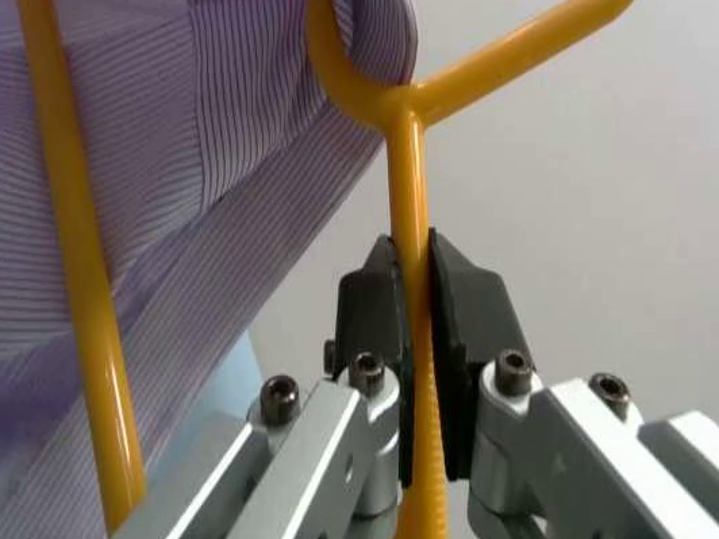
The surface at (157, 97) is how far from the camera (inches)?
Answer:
approx. 5.9 inches
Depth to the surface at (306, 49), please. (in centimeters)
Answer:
approx. 15.0 centimeters
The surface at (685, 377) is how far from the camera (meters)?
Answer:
approx. 0.586 meters
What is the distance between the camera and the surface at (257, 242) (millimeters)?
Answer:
approx. 161 millimeters
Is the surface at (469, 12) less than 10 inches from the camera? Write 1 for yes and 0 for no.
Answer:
0
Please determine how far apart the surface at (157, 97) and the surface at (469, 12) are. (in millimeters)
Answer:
approx. 661 millimeters
